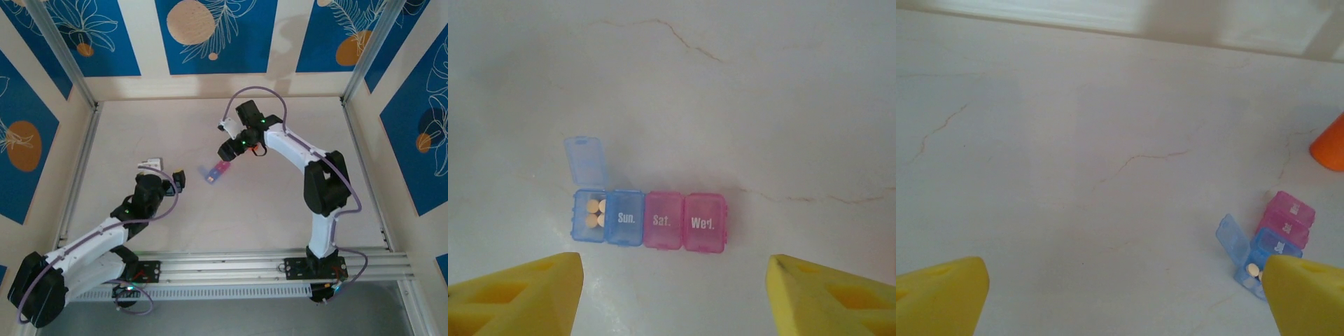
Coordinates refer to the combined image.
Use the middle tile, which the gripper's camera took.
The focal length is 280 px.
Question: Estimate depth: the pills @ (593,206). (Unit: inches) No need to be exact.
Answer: about 8 inches

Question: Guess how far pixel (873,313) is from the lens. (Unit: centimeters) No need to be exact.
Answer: about 6 centimeters

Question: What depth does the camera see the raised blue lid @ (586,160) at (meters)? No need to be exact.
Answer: about 0.23 meters

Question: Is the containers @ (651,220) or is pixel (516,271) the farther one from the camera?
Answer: the containers @ (651,220)

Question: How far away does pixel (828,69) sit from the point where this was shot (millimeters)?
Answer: about 202 millimeters

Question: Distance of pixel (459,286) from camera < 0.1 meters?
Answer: yes

